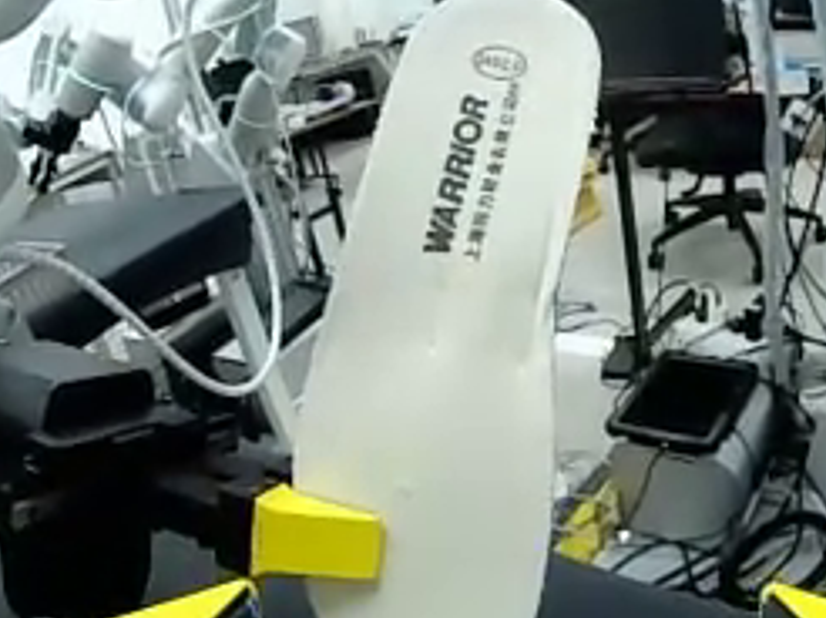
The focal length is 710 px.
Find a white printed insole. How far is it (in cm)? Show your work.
Pixel: (428, 387)
Edges: (321, 337), (551, 362)
Apparent size = sqrt((551 - 321)^2 + (362 - 337)^2) = 231 px
Real size ≈ 7.2 cm
Distance from the camera = focal length * real size / apparent size = 710 * 7.2 / 231 = 22.1 cm
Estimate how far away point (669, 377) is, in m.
1.27
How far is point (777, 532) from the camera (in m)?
1.16
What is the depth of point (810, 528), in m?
1.13
